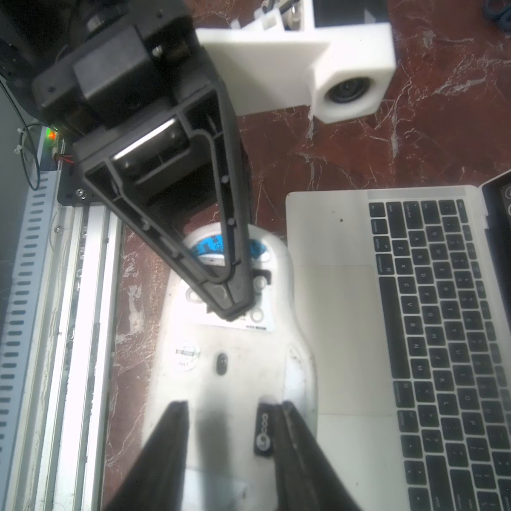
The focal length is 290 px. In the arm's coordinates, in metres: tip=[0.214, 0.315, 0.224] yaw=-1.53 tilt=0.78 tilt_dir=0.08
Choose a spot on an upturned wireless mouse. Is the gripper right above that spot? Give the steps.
Upturned wireless mouse: pixel (224, 380)
Spot straight below the gripper: (230, 410)
Offset right in the picture ≈ -0.003 m
Offset up in the picture ≈ 0.009 m
Picture right, in the arm's axes = (cos(yaw), sin(yaw)) = (cos(-1.53), sin(-1.53)) = (0.041, -0.999)
Picture up, in the arm's axes = (-sin(yaw), cos(yaw)) = (0.999, 0.041)
Move = offset right × picture right + offset up × picture up = -0.003 × (0.041, -0.999) + 0.009 × (0.999, 0.041) = (0.009, 0.003) m
New position = tip + move = (0.214, 0.315) + (0.009, 0.003) = (0.223, 0.318) m
Distance to move = √(0.009² + 0.003²) = 0.009 m
Lined up (within 0.02 m)? 0.009 < 0.02, so yes
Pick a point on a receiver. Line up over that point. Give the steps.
Receiver: pixel (263, 435)
Spot straight below the gripper: (230, 410)
Offset right in the picture ≈ 0.011 m
Offset up in the picture ≈ -0.007 m
Picture right, in the arm's axes = (cos(yaw), sin(yaw)) = (cos(-1.53), sin(-1.53)) = (0.041, -0.999)
Picture up, in the arm's axes = (-sin(yaw), cos(yaw)) = (0.999, 0.041)
Move = offset right × picture right + offset up × picture up = 0.011 × (0.041, -0.999) + (-0.007) × (0.999, 0.041) = (-0.007, -0.011) m
New position = tip + move = (0.214, 0.315) + (-0.007, -0.011) = (0.207, 0.304) m
Distance to move = √((-0.007)² + (-0.011)²) = 0.013 m
Lined up already (within 0.02 m)? 0.013 < 0.02, so yes
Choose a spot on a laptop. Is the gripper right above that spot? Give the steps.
Laptop: pixel (335, 230)
Spot straight below the gripper: (230, 410)
Offset right in the picture ≈ 0.111 m
Offset up in the picture ≈ 0.141 m
Picture right, in the arm's axes = (cos(yaw), sin(yaw)) = (cos(-1.53), sin(-1.53)) = (0.041, -0.999)
Picture up, in the arm's axes = (-sin(yaw), cos(yaw)) = (0.999, 0.041)
Move = offset right × picture right + offset up × picture up = 0.111 × (0.041, -0.999) + 0.141 × (0.999, 0.041) = (0.145, -0.105) m
New position = tip + move = (0.214, 0.315) + (0.145, -0.105) = (0.359, 0.210) m
Distance to move = √(0.145² + (-0.105)²) = 0.179 m
Lined up (within 0.02 m)? 0.179 ≥ 0.02, so no
